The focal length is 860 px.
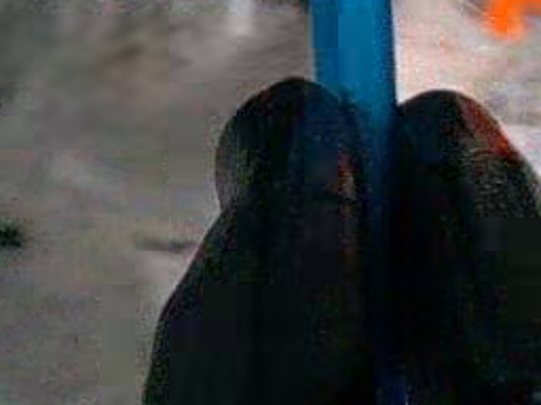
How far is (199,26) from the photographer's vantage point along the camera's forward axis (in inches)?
44.17

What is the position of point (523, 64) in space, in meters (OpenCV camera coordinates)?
(0.297, -0.163, 0.972)

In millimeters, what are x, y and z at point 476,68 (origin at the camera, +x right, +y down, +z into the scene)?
(244, -160, 983)

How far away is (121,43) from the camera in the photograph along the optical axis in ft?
3.757

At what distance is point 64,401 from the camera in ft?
3.042

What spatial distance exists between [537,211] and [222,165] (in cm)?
3.0

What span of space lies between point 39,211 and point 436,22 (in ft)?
1.769

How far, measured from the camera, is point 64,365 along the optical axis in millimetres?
944

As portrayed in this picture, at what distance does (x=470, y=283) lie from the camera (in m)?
0.065

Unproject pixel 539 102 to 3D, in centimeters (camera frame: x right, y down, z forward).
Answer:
(30.6, -11.5, 94.4)

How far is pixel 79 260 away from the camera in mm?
997

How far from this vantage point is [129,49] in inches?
44.65

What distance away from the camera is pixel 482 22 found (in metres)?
1.014

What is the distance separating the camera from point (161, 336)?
0.068 metres
